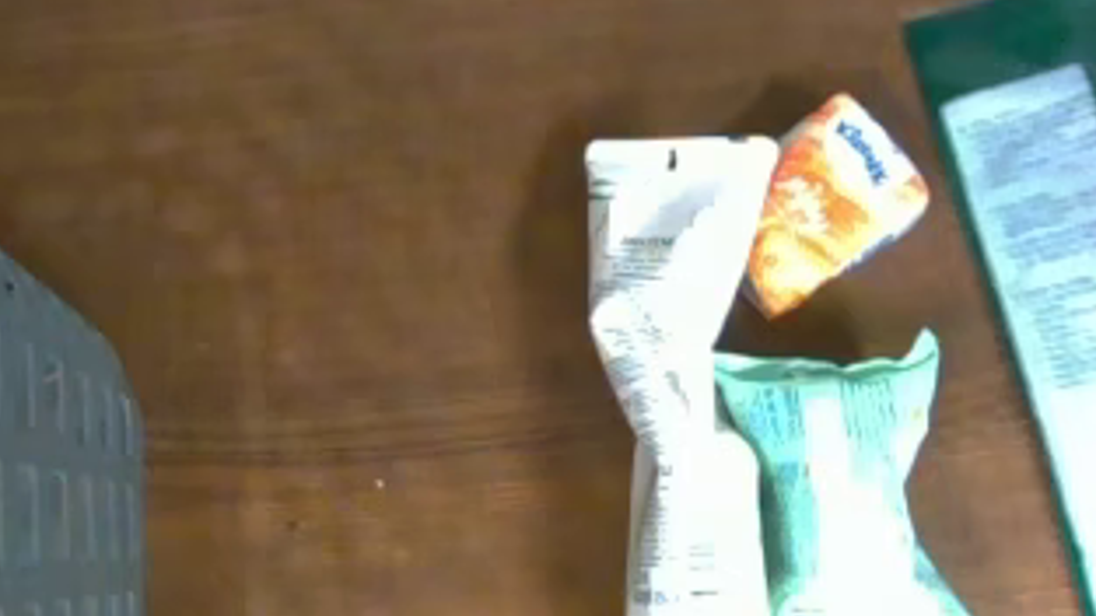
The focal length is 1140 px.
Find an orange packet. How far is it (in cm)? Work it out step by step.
Location: (845, 208)
Opposite edges: (749, 257), (893, 146)
Span in pixels = sqrt((893 - 749)^2 + (257 - 146)^2) = 182 px
Actual span: about 6.9 cm
Distance from the camera = focal length * actual span / span in pixels = 1140 * 6.9 / 182 = 43.2 cm
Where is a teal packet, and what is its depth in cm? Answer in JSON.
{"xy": [866, 614], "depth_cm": 37.4}
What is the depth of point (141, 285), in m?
0.46
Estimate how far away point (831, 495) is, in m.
0.38
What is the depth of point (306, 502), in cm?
43.8
